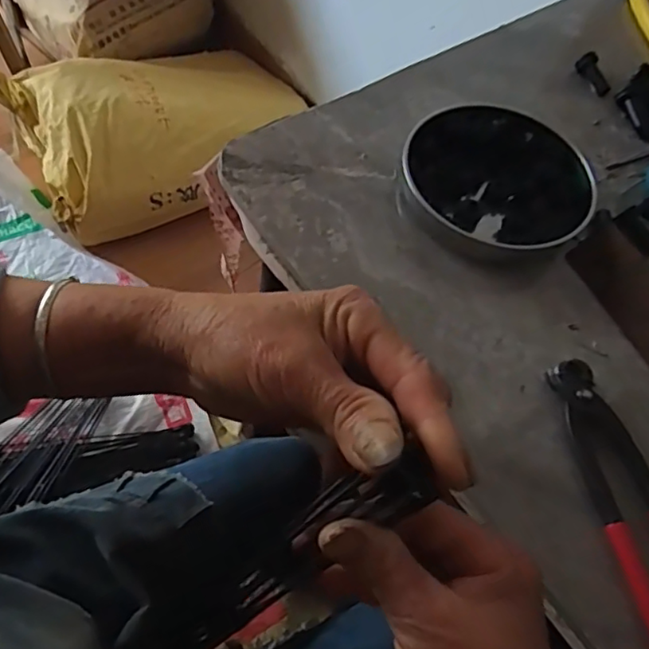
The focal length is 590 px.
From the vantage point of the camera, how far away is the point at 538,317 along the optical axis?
431 millimetres

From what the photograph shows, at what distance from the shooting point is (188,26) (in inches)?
63.04

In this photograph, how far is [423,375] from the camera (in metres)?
0.225

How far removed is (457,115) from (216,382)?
0.337 m

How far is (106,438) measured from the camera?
111.0 cm

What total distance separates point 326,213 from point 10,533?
1.175 feet

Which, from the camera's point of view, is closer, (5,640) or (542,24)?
(5,640)

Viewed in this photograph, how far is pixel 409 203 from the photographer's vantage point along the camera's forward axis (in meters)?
0.471

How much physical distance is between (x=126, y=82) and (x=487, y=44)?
3.185 feet

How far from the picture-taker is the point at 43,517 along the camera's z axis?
462mm

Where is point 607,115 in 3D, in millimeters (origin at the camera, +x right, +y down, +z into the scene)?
(248, -183, 552)

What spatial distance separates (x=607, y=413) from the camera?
381 mm

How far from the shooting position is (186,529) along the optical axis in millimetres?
508

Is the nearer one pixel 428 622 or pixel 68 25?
pixel 428 622

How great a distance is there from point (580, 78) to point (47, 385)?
542mm

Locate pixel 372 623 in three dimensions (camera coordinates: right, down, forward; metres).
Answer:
(0.041, 0.263, 0.507)

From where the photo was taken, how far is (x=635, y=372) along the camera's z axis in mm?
421

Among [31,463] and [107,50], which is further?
[107,50]

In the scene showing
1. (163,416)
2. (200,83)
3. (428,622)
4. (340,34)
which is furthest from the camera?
(340,34)

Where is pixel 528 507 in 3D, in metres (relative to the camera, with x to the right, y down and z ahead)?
(0.121, 0.110, 0.358)

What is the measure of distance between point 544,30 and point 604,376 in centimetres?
36.4

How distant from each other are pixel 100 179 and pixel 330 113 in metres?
0.867

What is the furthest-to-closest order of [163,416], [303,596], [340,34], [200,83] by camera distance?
[340,34] > [200,83] > [163,416] > [303,596]
